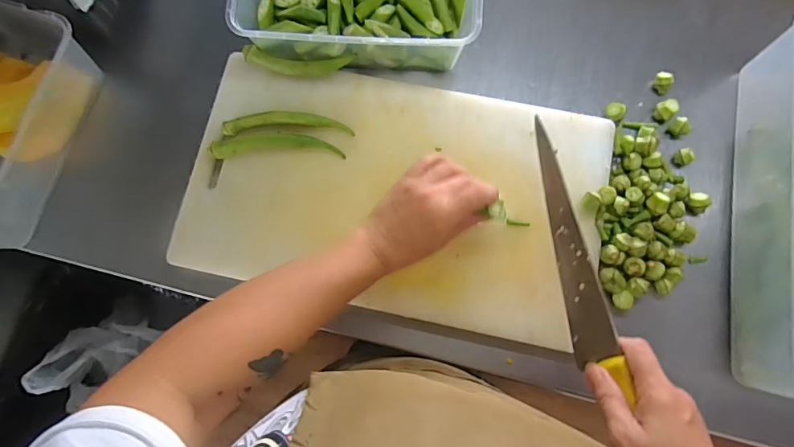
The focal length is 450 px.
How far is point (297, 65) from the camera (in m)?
0.48
